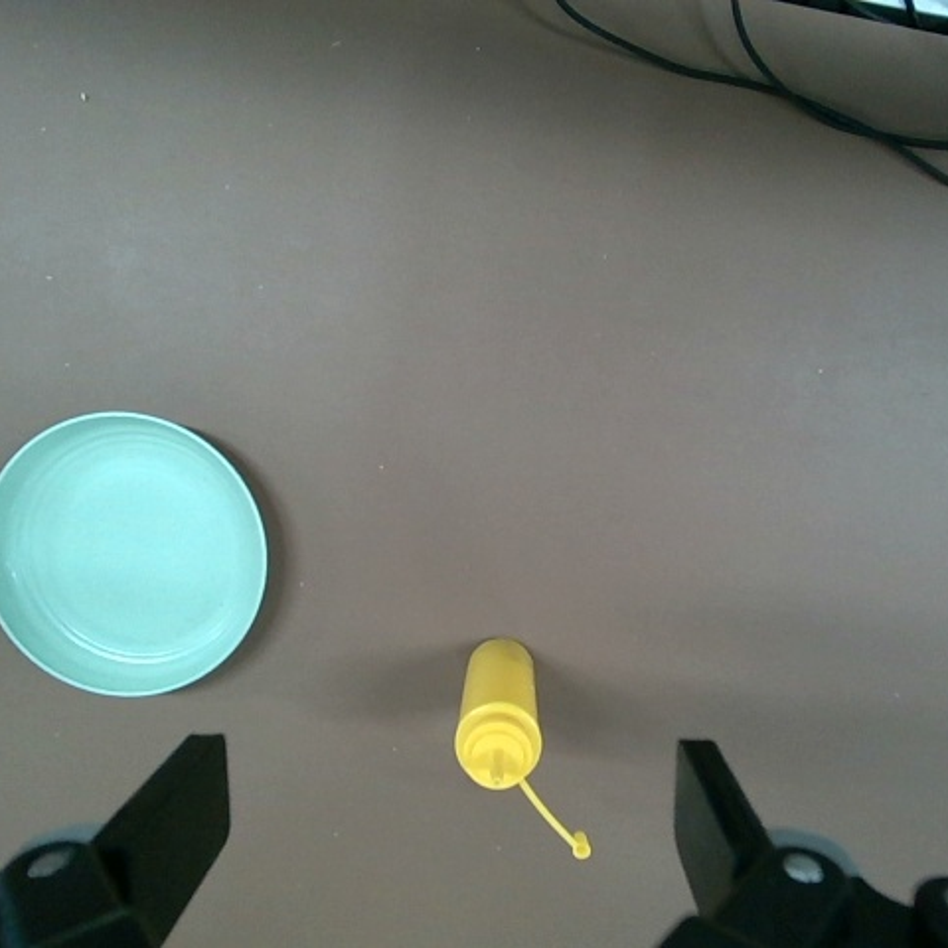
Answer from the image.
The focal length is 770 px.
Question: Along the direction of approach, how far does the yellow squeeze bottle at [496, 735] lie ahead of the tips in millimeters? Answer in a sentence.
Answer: The approach depth from the fingertips to the yellow squeeze bottle at [496, 735] is about 236 millimetres.

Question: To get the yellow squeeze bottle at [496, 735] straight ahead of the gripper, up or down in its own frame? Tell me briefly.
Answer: Move the gripper down.

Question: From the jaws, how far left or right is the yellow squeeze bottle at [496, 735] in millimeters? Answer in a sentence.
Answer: Relative to the jaws, the side-to-side position of the yellow squeeze bottle at [496, 735] is 7 millimetres to the right.

